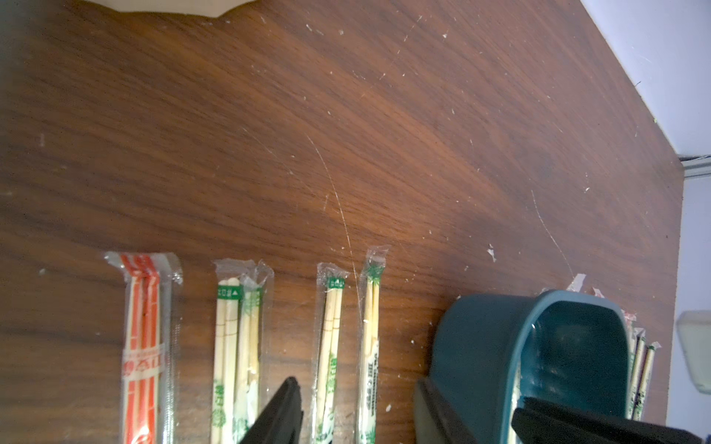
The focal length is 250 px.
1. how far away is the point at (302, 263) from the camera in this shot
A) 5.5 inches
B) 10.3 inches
A
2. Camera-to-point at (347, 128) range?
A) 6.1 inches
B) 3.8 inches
A
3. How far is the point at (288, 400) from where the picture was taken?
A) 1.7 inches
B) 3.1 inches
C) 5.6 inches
B
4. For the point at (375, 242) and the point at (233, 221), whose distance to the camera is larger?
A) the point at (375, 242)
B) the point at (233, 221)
A
